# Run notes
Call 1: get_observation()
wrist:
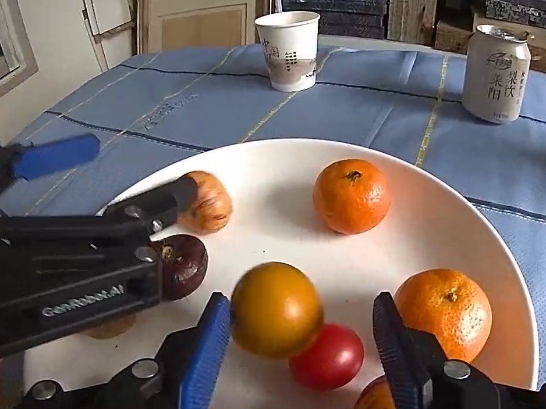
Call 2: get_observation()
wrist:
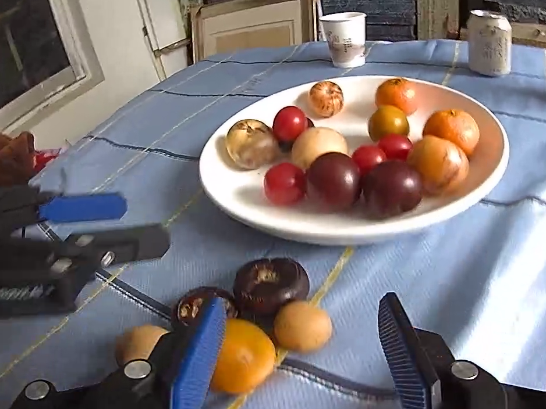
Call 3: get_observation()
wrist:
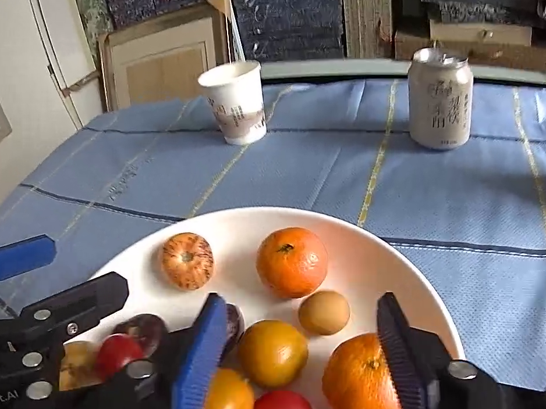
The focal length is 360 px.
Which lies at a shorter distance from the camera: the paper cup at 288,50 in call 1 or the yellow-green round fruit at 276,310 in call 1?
The yellow-green round fruit.
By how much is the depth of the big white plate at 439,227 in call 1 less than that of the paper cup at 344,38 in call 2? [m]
0.310 m.
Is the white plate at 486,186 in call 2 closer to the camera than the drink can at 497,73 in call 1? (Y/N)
Y.
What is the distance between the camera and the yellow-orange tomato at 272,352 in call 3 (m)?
0.167 m.
